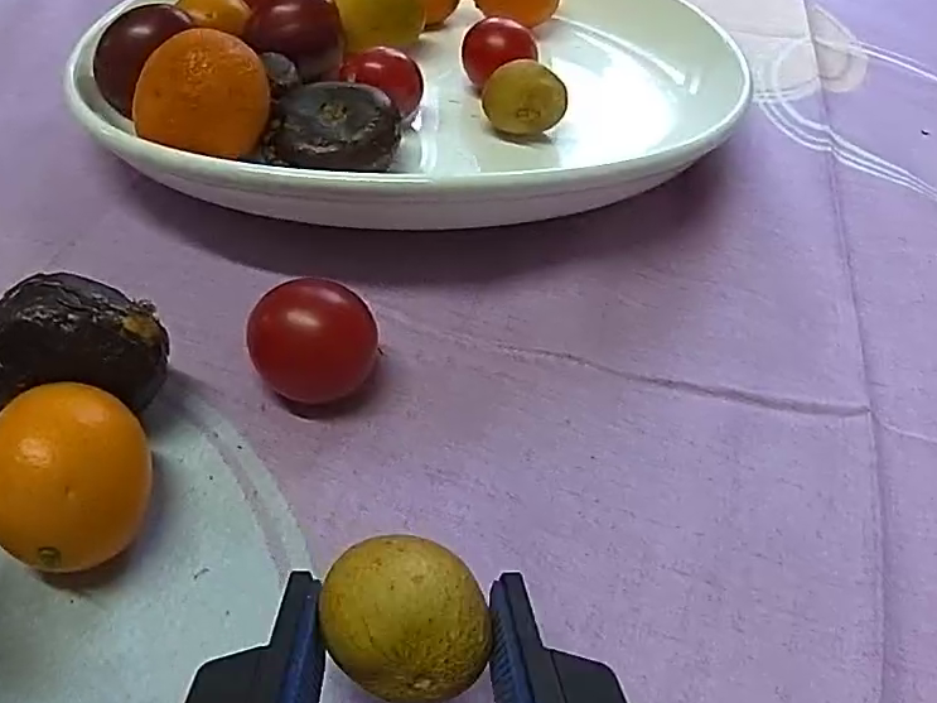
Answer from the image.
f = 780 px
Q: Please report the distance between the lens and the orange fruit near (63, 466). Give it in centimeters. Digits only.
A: 13.4
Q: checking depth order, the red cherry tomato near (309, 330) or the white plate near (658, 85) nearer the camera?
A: red cherry tomato
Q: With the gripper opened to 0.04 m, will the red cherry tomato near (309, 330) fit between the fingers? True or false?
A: true
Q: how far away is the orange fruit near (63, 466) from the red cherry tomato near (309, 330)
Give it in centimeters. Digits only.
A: 6.1
